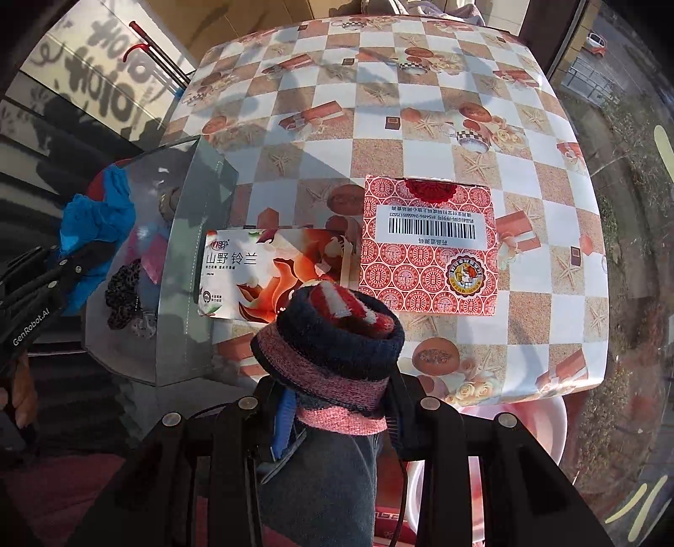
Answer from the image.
Estimate the distance that separates the surface at [335, 255] and the flowered tissue pack at [270, 269]. No need to be exact. Tell me briefly.
~6 centimetres

Identify whichever of the rolled knitted sock at [337, 337] and the red patterned carton at [430, 248] lies farther from the camera. Answer in a sentence.
It would be the red patterned carton.

Depth-wise, the table at [379, 126] or the surface at [474, 230]: which comes first? Answer in a sentence.
The surface at [474, 230] is the nearer one.

Q: distance between the table at [379, 126] and the red patterned carton at [430, 248]? No need to be exact. Tell me briefly.
About 27 centimetres, straight-line.

What is the depth value of the flowered tissue pack at [270, 269]? No need to be exact. Answer in a sentence.
The camera is 23 centimetres from the flowered tissue pack at [270, 269].

What's the range from the camera to the surface at [455, 307]? No need to be exact. Tell me briefly.
About 13 centimetres.

Let me know the depth of the surface at [131, 180]. No need to be exact. Answer in a sentence.
Its depth is about 31 centimetres.

